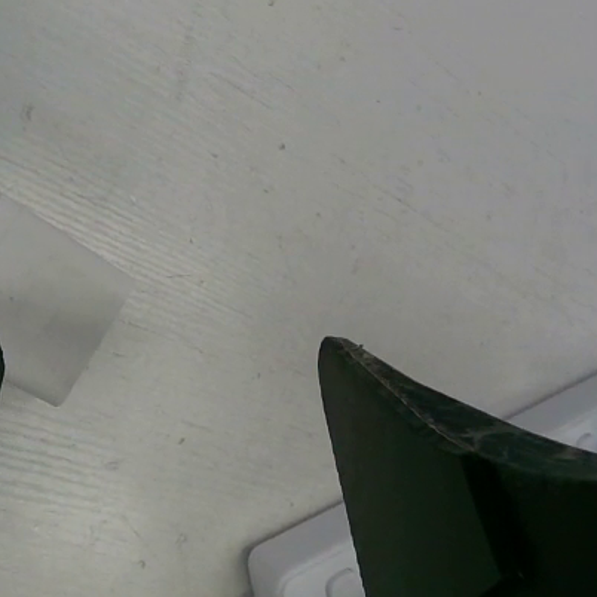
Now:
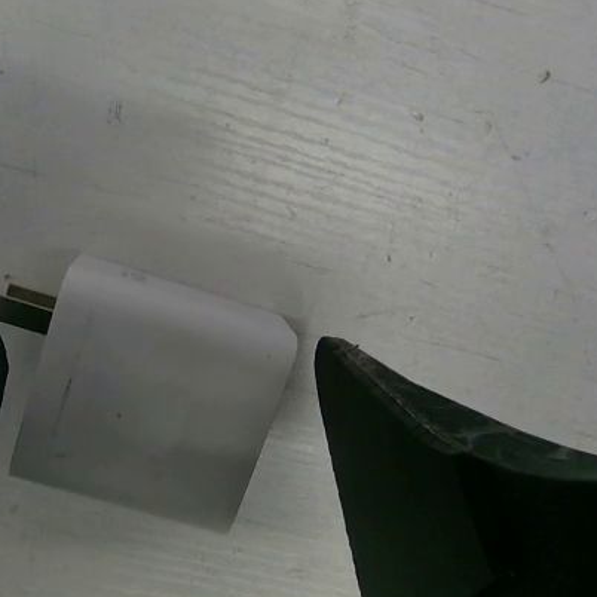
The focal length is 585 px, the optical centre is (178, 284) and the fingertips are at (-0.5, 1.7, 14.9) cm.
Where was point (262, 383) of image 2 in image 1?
[105, 310]
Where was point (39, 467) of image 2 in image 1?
out of view
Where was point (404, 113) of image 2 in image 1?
[206, 152]
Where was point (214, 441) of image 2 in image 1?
[68, 331]
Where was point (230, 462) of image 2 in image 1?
[76, 348]
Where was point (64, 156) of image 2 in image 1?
out of view
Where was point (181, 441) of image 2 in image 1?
[47, 327]
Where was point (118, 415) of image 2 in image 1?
[10, 298]
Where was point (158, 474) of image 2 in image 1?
[27, 349]
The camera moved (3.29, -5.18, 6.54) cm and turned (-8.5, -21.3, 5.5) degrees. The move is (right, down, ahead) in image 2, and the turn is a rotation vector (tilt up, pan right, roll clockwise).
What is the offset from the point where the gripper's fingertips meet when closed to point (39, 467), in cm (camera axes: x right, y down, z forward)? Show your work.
In image 1: out of view, so can't triangulate
Depth by eye ≈ 13.5 cm
Right of the camera = (x - centre x) * depth / focal length = (39 - 178) * 13.5 / 585 = -3.2 cm
Down from the camera = (y - centre y) * depth / focal length = (467 - 284) * 13.5 / 585 = 4.2 cm
Offset = (right, down, depth) - fingertips = (-3.2, 4.2, 13.5) - (-0.5, 1.7, 14.9) = (-2.7, 2.5, -1.4) cm
Is that point where the fingertips would close? maybe
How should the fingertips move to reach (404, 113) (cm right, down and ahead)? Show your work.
In image 1: (206, 152)
Lens distortion: small
Corrected for the turn = (206, 152) rotated by (8.5, 21.3, -5.5) degrees = (426, 25)
Shift in y = 25 - 113 = -88 px
Pixels from centre = 25 - 284 = -259 px
Depth = (focal length * move down - pixels from centre * move ahead) / shift = (585 * (-5.18) - (-259) * 6.54) / (-88) = (-3030.3 - (-1693.86)) / (-88) = -1336.44 / (-88) = 15.2 cm
Right of the camera = (x - centre x) * depth / focal length = (404 - 178) * 15.2 / 585 = 5.9 cm
Down from the camera = (y - centre y) * depth / focal length = (113 - 284) * 15.2 / 585 = -4.4 cm
Offset = (right, down, depth) - fingertips = (5.9, -4.4, 15.2) - (-0.5, 1.7, 14.9) = (6.4, -6.1, 0.3) cm
Is that point where the fingertips would close? no
